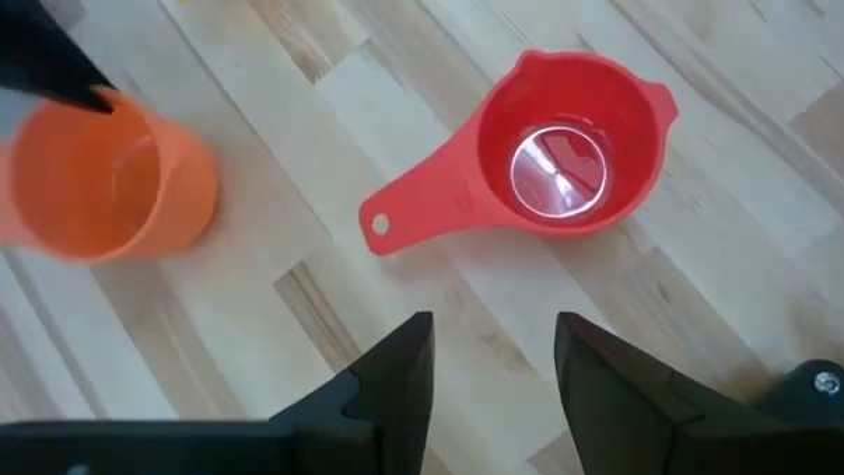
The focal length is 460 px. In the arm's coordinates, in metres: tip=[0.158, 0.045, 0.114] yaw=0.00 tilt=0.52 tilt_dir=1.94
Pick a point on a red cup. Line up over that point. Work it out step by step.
Red cup: pixel (546, 168)
Spot straight below the gripper: (525, 323)
Error right in the image ≈ 0.013 m
Error up in the image ≈ 0.078 m
Image right, in the arm's axes = (cos(yaw), sin(yaw)) = (cos(0.00), sin(0.00)) = (1.000, 0.000)
Image up, in the arm's axes = (-sin(yaw), cos(yaw)) = (0.000, 1.000)
Move = error right · image right + error up · image up = 0.013 · (1.000, 0.000) + 0.078 · (0.000, 1.000) = (0.013, 0.078) m
Target = tip + move = (0.158, 0.045) + (0.013, 0.078) = (0.171, 0.123) m
Length of the move = √(0.013² + 0.078²) = 0.079 m
Lined up before the move (within 0.02 m)? 0.079 ≥ 0.02, so no
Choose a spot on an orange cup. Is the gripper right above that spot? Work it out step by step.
Orange cup: pixel (109, 177)
Spot straight below the gripper: (525, 323)
Error right in the image ≈ -0.237 m
Error up in the image ≈ 0.084 m
Image right, in the arm's axes = (cos(yaw), sin(yaw)) = (cos(0.00), sin(0.00)) = (1.000, 0.000)
Image up, in the arm's axes = (-sin(yaw), cos(yaw)) = (0.000, 1.000)
Move = error right · image right + error up · image up = -0.237 · (1.000, 0.000) + 0.084 · (0.000, 1.000) = (-0.237, 0.084) m
Target = tip + move = (0.158, 0.045) + (-0.237, 0.084) = (-0.079, 0.129) m
Length of the move = √((-0.237)² + 0.084²) = 0.251 m
Lined up (within 0.02 m)? 0.251 ≥ 0.02, so no
